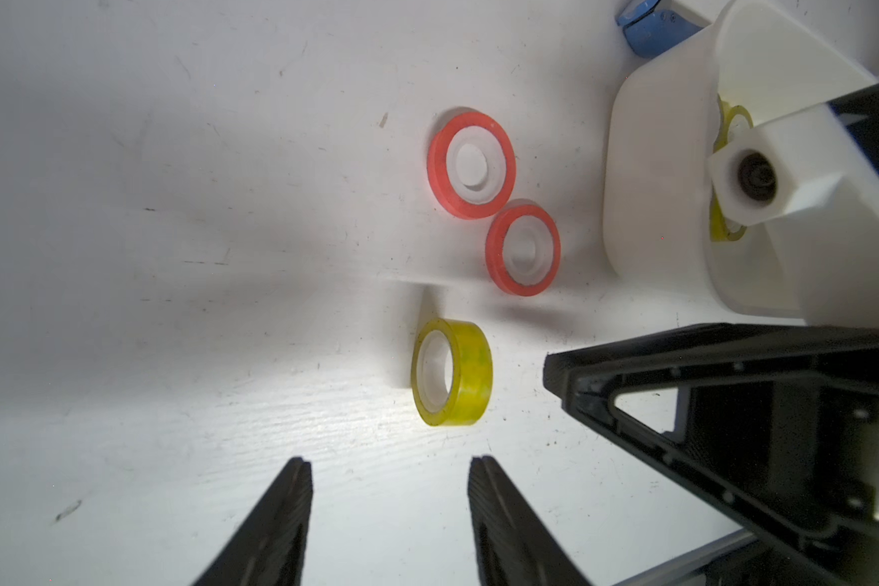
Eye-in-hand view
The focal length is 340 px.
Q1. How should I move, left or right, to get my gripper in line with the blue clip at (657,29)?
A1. Right.

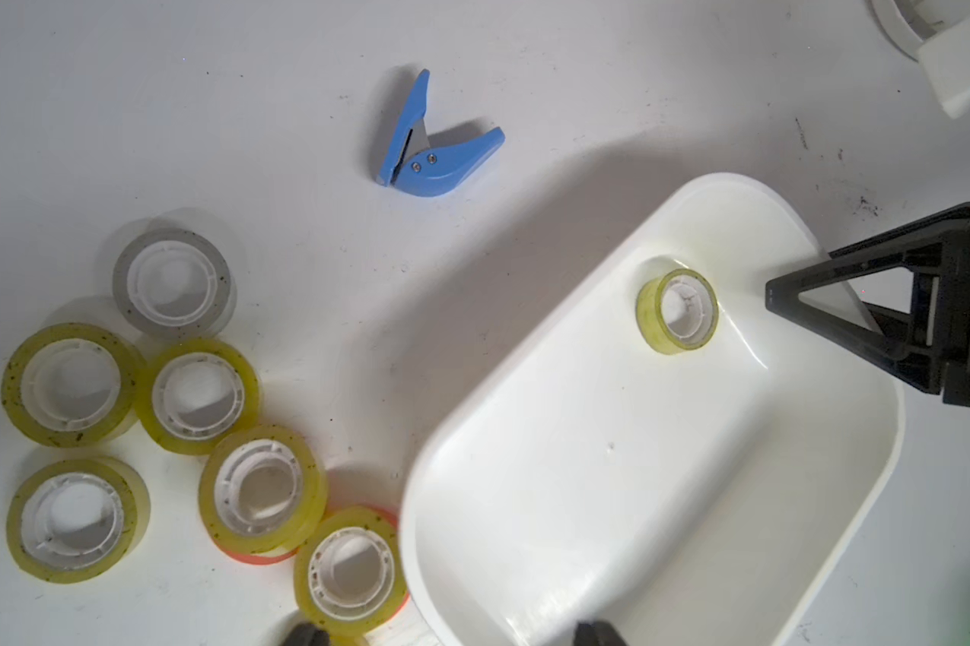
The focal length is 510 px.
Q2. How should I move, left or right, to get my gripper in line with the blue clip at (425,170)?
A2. Left.

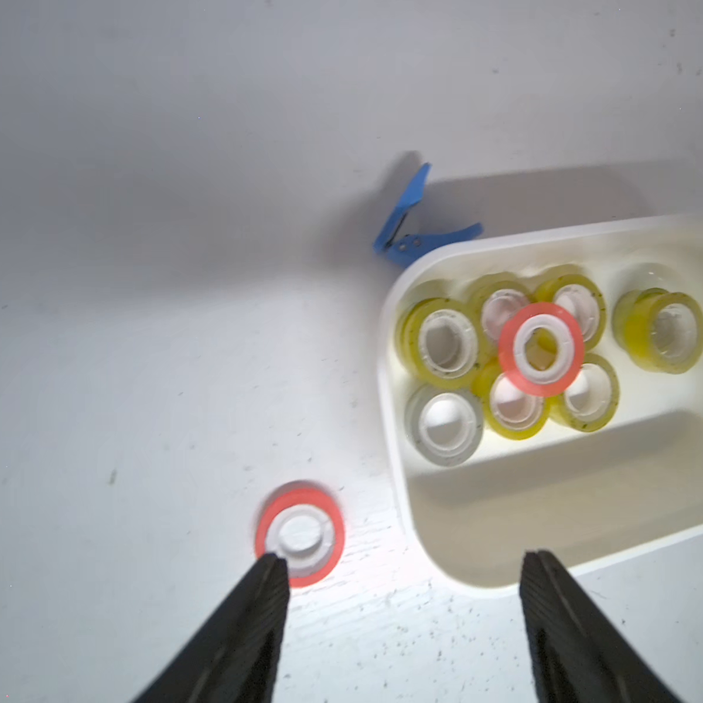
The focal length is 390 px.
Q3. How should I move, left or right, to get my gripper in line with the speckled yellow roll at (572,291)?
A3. Right.

